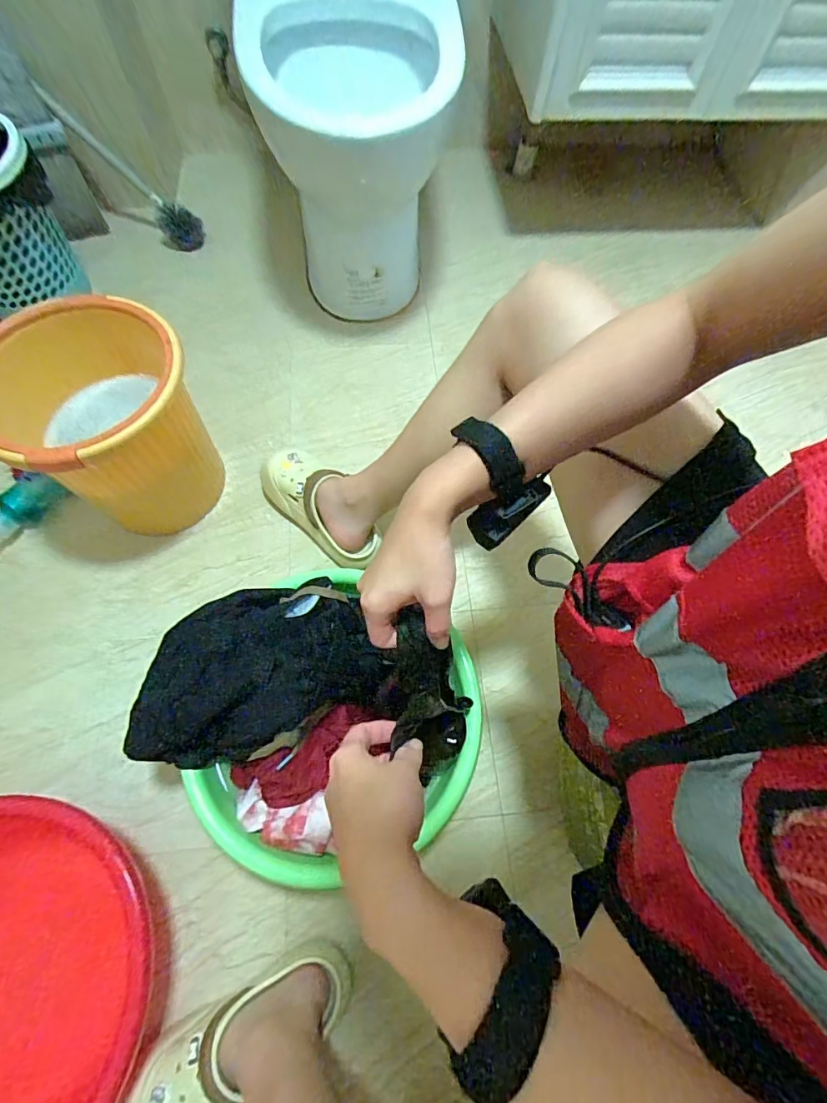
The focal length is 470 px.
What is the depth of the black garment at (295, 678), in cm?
57.8
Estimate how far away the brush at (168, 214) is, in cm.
102.2
